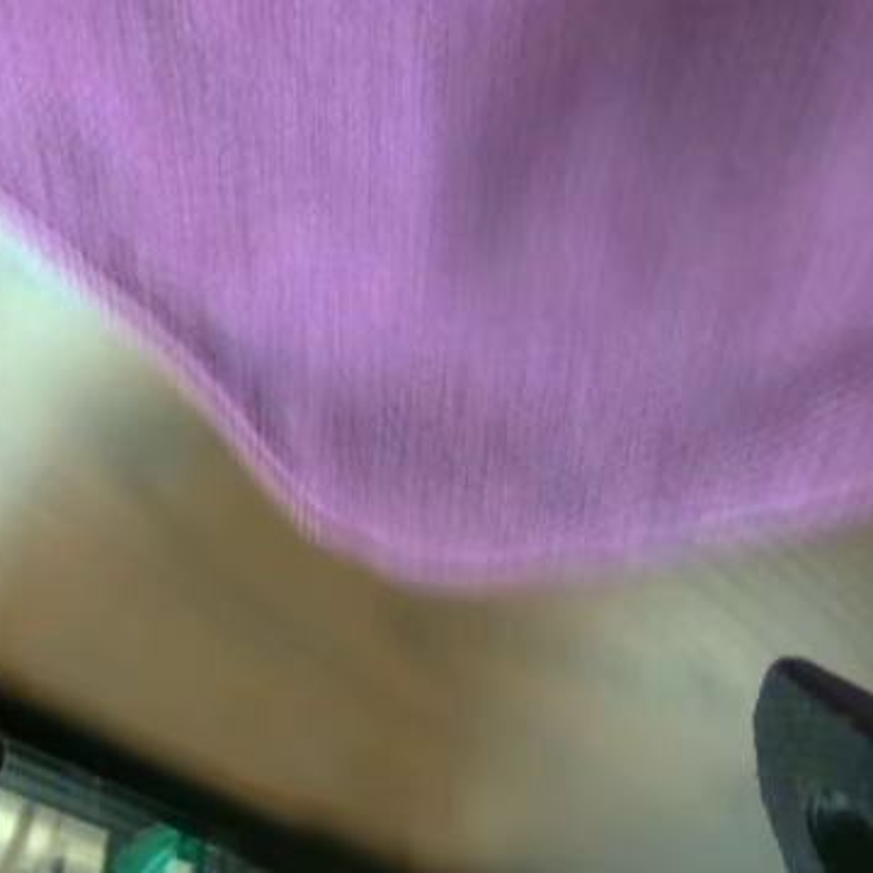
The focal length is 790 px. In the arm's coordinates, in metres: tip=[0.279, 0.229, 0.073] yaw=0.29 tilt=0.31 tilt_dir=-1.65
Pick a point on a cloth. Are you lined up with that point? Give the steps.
Cloth: at (617, 282)
Spot straight below the gripper: (415, 328)
Offset right in the picture ≈ 0.037 m
Offset up in the picture ≈ 0.014 m
Picture right, in the arm's axes = (cos(yaw), sin(yaw)) = (cos(0.29), sin(0.29)) = (0.958, 0.286)
Picture up, in the arm's axes = (-sin(yaw), cos(yaw)) = (-0.286, 0.958)
Move = offset right × picture right + offset up × picture up = 0.037 × (0.958, 0.286) + 0.014 × (-0.286, 0.958) = (0.031, 0.024) m
Goal = tip + move = (0.279, 0.229) + (0.031, 0.024) = (0.310, 0.253) m
Length of the move = √(0.031² + 0.024²) = 0.039 m
Lined up (within 0.02 m)? 0.039 ≥ 0.02, so no
